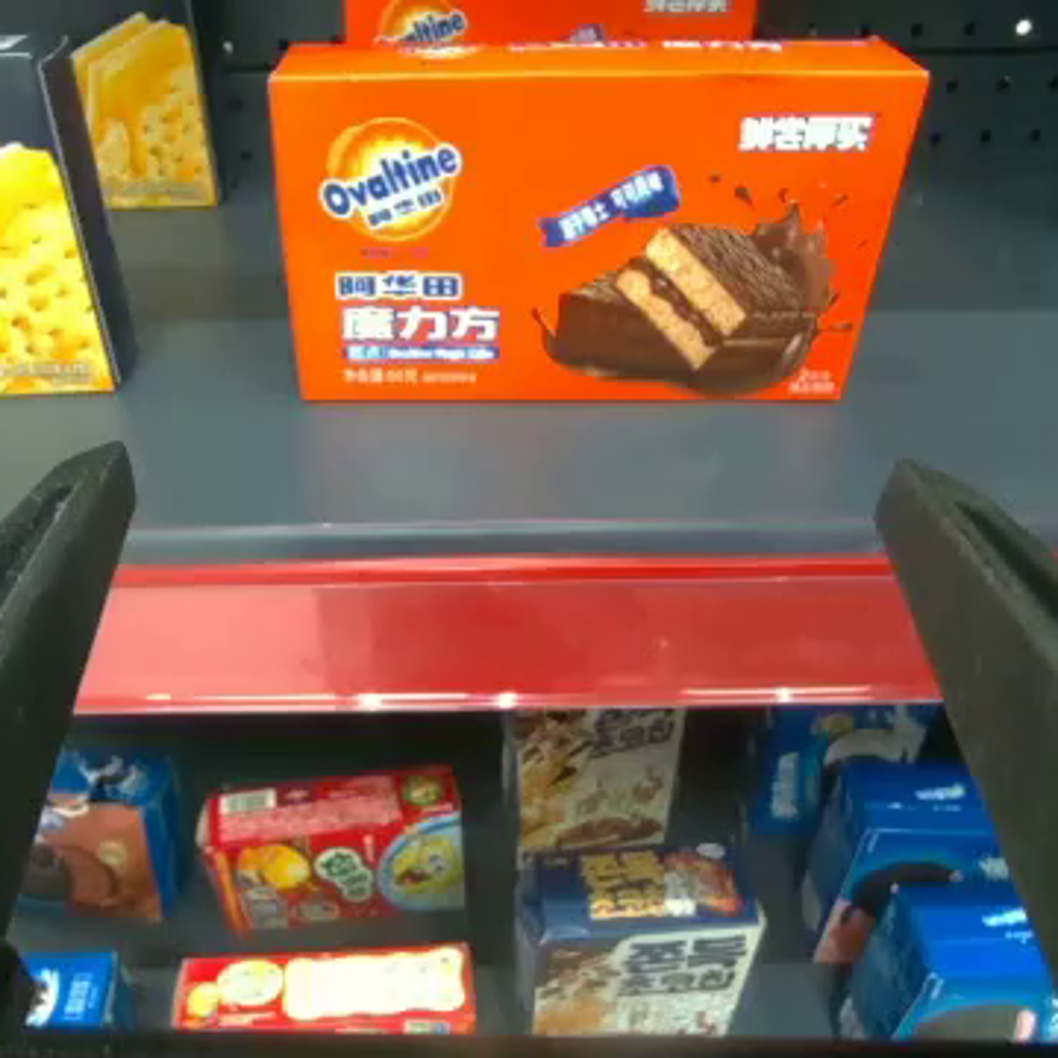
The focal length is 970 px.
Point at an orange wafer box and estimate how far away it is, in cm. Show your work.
Position in the image: (592, 218)
Edges: (280, 220), (889, 220)
Apparent size = 889 − 280 = 609 px
Actual size ≈ 16.9 cm
Depth = focal length × actual size ÷ apparent size = 970 × 16.9 ÷ 609 = 26.9 cm
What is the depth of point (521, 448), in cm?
28.5
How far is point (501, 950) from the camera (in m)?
0.511
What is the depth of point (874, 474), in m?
0.277
